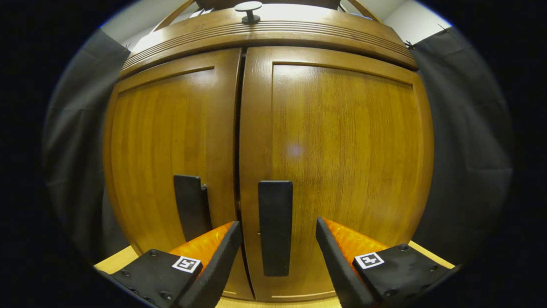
How much farther from the camera is the surface at (x=299, y=249) than the surface at (x=357, y=238)?
(1) 4.6 inches
(2) 7.0 inches
(3) 2.0 inches
(4) 3.0 inches
=> (4) 3.0 inches
Say how far the surface at (x=299, y=249) is from the surface at (x=201, y=45).
(1) 8.0 inches
(2) 12.8 inches
(3) 20.6 inches
=> (2) 12.8 inches
From the surface at (x=396, y=157), how far is the surface at (x=357, y=238)?
(1) 3.2 inches
(2) 8.0 inches
(3) 12.6 inches
(4) 5.1 inches
=> (4) 5.1 inches
What's the z-distance of the surface at (x=201, y=45) from the camera?
(1) 4.0 inches
(2) 2.7 inches
(3) 5.8 inches
(4) 1.8 inches
=> (3) 5.8 inches
